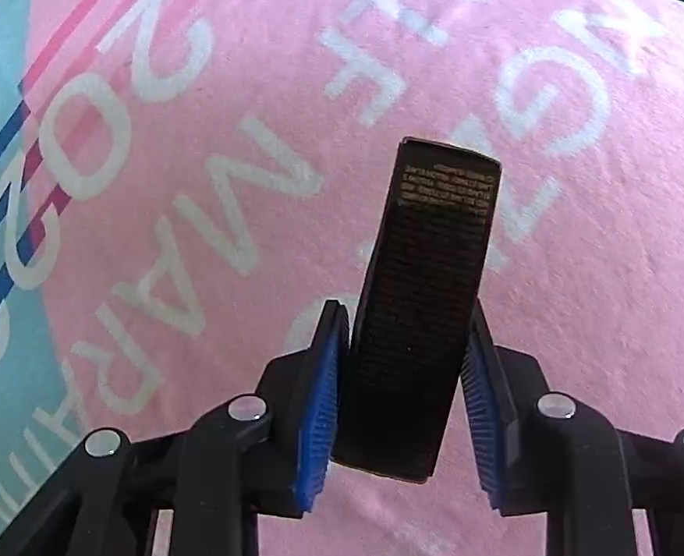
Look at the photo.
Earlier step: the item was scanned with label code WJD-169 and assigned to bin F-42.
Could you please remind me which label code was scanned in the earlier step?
The label code was WJD-169.
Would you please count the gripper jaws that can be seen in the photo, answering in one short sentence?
There are two gripper jaws in view.
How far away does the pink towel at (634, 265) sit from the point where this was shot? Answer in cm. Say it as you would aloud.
Eighteen centimetres.
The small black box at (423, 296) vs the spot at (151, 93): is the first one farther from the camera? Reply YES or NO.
NO.
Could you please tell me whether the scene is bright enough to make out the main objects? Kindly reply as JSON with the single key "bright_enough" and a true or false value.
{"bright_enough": true}
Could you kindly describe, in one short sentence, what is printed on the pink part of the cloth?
It has large, pale capital letters printed on it.
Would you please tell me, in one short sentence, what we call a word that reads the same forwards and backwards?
A word that reads the same both ways is called a palindrome.
